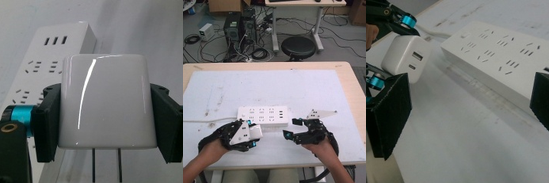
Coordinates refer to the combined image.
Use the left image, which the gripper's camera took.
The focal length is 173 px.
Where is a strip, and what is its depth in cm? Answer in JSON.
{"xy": [51, 62], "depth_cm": 21.1}
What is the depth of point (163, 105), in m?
0.071
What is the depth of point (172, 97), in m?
0.169
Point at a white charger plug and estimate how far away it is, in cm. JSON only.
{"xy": [104, 107], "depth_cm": 7.6}
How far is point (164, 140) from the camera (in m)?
0.070
